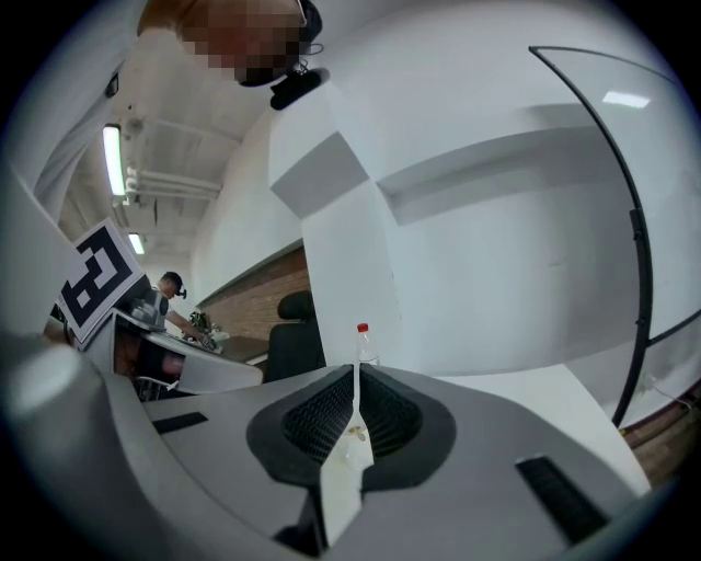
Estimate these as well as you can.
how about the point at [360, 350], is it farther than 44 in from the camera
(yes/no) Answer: No.
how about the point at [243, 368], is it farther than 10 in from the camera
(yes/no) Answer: No.
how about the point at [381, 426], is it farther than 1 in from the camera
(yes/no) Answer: Yes.
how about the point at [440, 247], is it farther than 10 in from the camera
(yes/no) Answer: Yes.
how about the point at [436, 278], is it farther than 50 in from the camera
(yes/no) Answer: No.
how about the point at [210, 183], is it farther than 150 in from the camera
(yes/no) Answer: No.
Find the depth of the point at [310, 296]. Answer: ~37.9 in.
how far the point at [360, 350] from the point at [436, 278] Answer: ~15.9 in.
